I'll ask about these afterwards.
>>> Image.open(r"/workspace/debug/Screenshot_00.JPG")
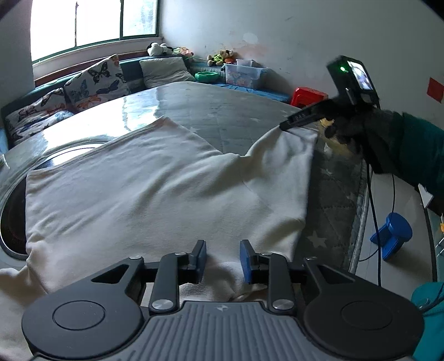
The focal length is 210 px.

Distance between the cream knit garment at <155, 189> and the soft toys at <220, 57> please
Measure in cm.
253.0 cm.
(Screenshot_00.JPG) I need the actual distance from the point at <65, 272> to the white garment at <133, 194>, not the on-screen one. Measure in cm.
11.4 cm.
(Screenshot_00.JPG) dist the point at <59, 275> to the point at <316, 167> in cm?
34.6 cm.
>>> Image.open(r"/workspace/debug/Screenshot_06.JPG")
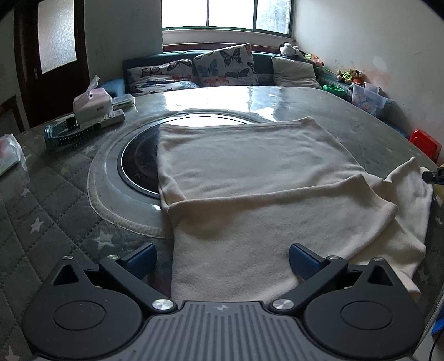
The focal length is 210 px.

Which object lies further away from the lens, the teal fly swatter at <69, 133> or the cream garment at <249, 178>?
The teal fly swatter.
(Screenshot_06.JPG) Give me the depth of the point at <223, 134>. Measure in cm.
31.3 cm.
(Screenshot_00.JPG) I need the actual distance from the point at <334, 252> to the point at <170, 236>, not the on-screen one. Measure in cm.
15.6 cm.
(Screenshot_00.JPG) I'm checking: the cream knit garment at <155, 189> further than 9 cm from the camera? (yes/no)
Yes.
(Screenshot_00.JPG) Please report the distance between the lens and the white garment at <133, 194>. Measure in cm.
21.4 cm.
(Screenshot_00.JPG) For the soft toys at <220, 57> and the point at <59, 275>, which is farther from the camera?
The soft toys at <220, 57>.
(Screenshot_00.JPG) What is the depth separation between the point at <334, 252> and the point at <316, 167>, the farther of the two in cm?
11.2 cm.
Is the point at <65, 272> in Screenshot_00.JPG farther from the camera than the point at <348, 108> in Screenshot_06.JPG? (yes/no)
No.
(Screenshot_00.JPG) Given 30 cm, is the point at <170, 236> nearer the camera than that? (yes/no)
Yes.
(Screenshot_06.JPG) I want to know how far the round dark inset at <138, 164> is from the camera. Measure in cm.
25.6 cm.
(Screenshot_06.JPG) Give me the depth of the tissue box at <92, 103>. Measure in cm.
33.0 cm.
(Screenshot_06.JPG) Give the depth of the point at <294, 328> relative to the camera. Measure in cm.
4.9 cm.
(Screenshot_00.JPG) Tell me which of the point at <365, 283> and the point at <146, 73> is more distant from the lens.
The point at <146, 73>.
